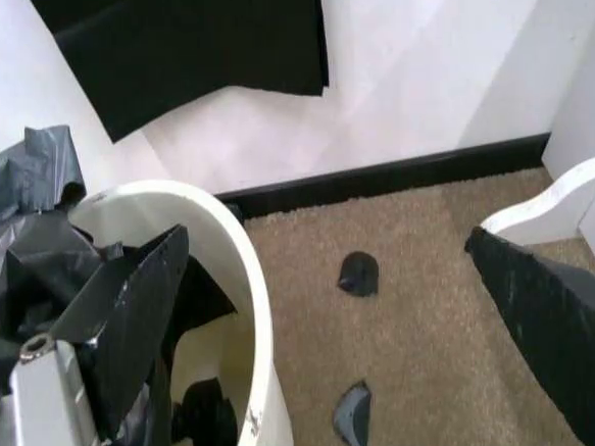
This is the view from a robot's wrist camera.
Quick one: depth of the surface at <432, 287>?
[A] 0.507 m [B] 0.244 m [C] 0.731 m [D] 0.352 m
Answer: A
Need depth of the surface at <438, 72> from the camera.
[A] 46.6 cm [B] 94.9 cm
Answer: A
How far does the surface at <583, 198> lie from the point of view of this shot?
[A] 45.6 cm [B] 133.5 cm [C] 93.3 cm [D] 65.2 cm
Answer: A
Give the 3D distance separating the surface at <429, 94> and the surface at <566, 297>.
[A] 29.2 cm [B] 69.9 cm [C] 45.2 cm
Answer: C
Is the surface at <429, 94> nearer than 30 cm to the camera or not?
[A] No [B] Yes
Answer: A
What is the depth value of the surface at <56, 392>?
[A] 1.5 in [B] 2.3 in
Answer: B
